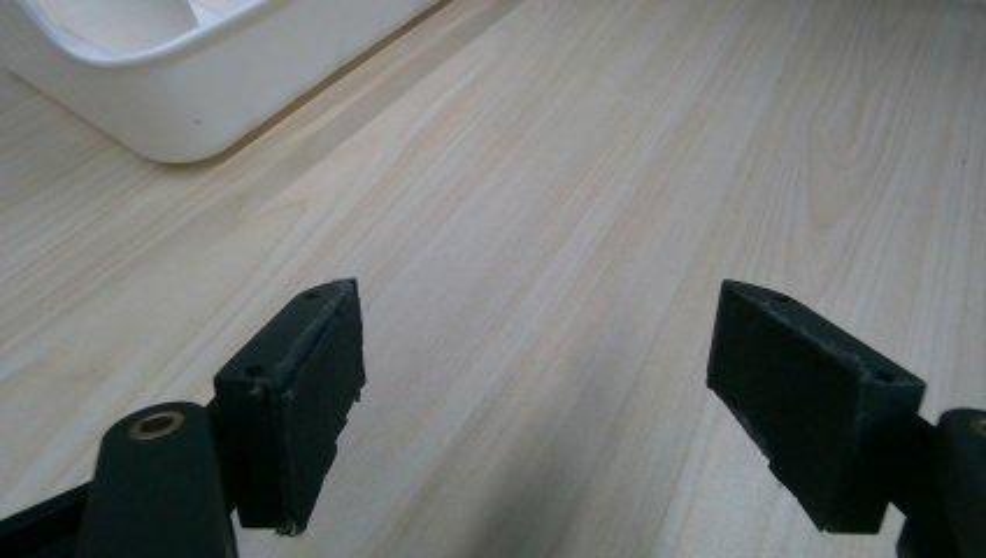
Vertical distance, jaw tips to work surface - 4.4 centimetres
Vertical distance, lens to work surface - 14.3 centimetres
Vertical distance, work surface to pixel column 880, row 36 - 0.0 centimetres
